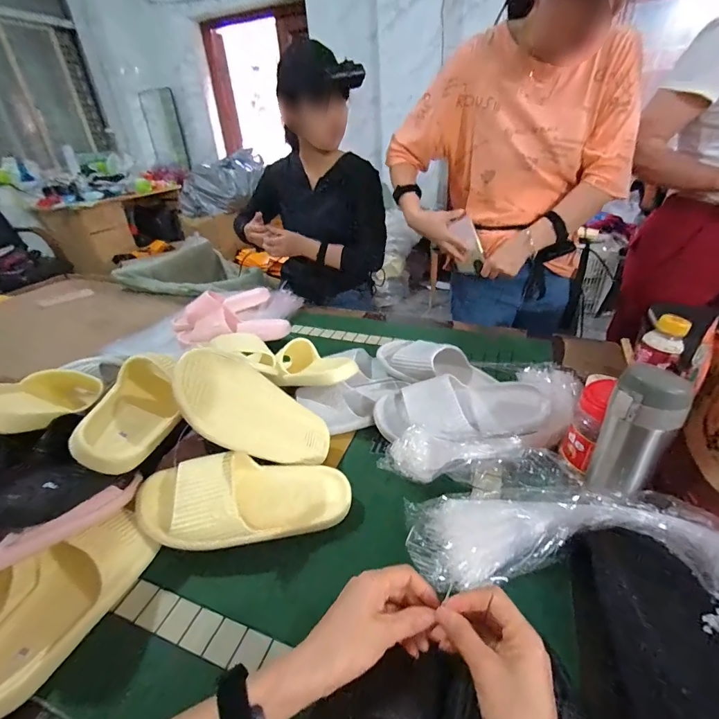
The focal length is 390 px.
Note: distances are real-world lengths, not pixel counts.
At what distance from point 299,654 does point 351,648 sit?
0.04 metres

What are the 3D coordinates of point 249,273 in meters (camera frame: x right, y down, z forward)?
(-0.365, -0.284, 1.287)

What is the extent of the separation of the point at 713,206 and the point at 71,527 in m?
1.35

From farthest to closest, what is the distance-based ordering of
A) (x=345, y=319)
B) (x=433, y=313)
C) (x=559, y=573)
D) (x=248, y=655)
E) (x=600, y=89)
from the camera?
(x=433, y=313), (x=345, y=319), (x=600, y=89), (x=559, y=573), (x=248, y=655)

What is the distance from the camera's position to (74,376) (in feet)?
1.92

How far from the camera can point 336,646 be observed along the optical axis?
309mm

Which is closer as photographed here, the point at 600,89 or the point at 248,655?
the point at 248,655

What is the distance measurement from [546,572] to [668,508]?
14.9 cm

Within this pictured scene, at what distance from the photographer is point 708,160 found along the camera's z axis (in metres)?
0.87

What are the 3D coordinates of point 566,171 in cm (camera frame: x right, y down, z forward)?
(43.3, -39.2, 80.8)

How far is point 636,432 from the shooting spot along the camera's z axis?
41.5 cm

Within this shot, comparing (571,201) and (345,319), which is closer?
(571,201)

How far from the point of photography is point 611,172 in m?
0.78

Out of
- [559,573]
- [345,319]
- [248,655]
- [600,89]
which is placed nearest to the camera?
[248,655]

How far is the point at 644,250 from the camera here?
40.48 inches

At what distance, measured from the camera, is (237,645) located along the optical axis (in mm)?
404

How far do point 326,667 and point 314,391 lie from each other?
0.44 m

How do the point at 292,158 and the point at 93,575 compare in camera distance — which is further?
the point at 292,158

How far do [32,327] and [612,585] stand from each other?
1475mm

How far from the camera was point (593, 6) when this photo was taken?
0.69m

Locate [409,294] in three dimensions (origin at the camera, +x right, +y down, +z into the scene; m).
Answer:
(0.361, -0.466, 2.788)

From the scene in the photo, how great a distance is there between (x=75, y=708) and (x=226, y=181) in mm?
2551

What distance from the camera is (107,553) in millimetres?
452
